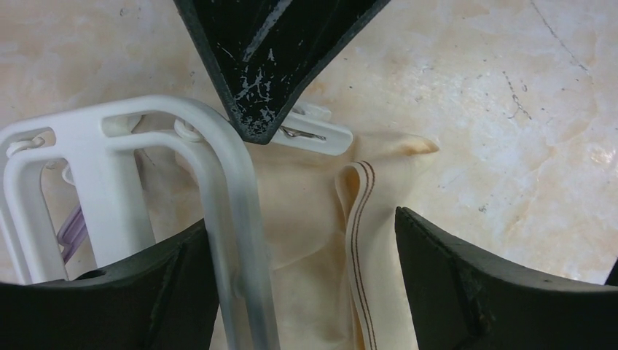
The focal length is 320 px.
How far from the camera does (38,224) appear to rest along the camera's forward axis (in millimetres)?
147

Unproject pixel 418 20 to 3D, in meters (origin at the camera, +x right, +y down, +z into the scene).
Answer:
(0.060, -0.089, 0.180)

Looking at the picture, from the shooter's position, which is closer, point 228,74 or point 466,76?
point 228,74

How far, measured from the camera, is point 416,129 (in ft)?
0.602

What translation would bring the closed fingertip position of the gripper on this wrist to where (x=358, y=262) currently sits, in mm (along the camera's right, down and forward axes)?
(22, 24, 6)

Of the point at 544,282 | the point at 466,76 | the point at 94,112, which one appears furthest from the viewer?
the point at 466,76

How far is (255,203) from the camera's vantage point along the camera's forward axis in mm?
108

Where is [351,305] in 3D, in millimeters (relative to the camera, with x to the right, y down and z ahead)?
(19, 67, 162)

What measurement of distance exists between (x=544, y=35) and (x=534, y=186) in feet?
0.284

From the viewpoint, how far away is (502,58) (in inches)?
7.07

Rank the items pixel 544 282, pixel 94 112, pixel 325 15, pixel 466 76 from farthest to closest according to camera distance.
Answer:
1. pixel 466 76
2. pixel 94 112
3. pixel 325 15
4. pixel 544 282

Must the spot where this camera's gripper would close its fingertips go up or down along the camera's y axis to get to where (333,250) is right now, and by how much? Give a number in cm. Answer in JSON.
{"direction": "down", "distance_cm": 2.5}

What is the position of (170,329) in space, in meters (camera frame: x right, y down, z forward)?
(-0.039, 0.042, 0.085)

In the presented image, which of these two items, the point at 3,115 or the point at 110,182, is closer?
the point at 110,182

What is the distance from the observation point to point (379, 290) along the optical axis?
158 mm

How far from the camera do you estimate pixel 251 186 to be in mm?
108

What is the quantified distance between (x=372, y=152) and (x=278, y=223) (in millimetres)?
68

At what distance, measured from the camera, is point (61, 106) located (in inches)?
7.48

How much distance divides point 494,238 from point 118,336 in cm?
19.2

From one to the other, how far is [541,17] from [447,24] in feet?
0.174

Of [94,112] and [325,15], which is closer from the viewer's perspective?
[325,15]

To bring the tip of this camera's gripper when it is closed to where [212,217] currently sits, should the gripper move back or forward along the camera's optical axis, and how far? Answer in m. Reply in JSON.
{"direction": "back", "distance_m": 0.040}

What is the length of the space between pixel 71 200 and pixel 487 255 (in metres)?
0.226

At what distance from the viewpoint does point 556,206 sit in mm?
184

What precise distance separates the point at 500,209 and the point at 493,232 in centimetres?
1.5

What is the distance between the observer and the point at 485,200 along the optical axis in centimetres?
18.5

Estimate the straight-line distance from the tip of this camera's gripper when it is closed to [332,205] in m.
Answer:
0.037
